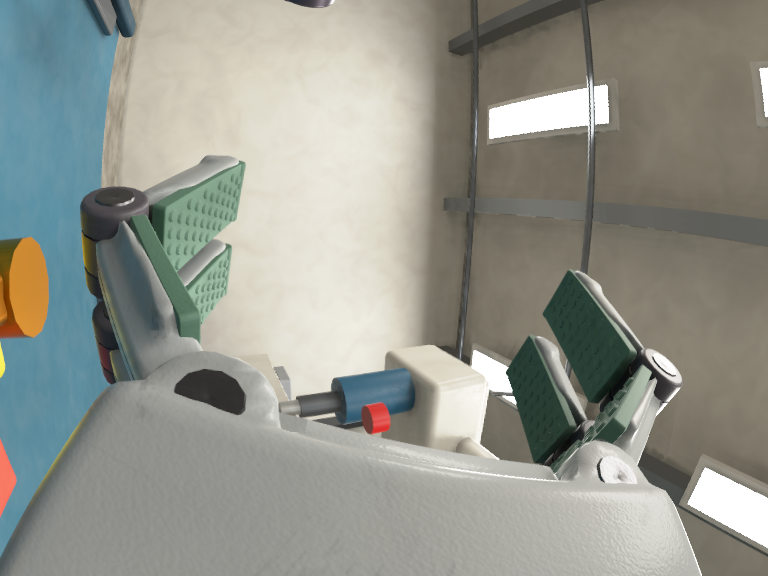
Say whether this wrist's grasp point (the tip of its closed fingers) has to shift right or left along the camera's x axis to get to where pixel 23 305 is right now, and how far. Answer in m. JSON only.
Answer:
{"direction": "left", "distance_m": 0.179}

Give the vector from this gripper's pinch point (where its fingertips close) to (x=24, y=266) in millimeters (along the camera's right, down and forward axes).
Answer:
(-182, -8, 2)

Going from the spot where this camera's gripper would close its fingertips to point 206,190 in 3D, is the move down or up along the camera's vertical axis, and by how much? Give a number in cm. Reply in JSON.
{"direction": "up", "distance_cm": 2.2}

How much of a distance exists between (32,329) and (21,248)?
0.137 feet

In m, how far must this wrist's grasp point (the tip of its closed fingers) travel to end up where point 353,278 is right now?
4.768

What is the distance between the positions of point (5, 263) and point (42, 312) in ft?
0.147

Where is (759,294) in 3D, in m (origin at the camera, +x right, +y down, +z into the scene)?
(2.953, 0.051, 1.982)

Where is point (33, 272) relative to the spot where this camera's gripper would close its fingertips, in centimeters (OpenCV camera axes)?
(-18.6, -0.5, 1.2)

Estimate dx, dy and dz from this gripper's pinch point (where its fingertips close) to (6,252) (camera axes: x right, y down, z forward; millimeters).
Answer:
(-181, -14, -12)

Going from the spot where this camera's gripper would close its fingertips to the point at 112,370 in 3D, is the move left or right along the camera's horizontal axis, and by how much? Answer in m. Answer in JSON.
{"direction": "left", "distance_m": 0.073}

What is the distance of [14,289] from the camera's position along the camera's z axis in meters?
0.120

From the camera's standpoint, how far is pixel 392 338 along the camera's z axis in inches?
209.27

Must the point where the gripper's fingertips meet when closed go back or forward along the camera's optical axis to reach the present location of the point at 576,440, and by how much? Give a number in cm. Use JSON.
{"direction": "back", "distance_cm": 3.1}

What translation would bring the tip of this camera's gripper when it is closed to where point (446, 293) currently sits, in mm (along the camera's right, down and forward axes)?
(914, 83, 5443)

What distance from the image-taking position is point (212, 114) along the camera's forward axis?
3.709m

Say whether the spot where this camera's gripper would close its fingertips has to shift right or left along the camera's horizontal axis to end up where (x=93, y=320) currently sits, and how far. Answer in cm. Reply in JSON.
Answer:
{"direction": "left", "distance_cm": 7.4}

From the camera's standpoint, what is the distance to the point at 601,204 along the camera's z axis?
300.2 cm

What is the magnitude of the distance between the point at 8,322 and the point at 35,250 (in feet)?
0.147

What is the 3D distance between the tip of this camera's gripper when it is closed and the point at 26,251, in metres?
0.184

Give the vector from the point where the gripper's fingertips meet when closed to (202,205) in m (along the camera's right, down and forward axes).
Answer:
(-0.050, -0.018, -0.040)
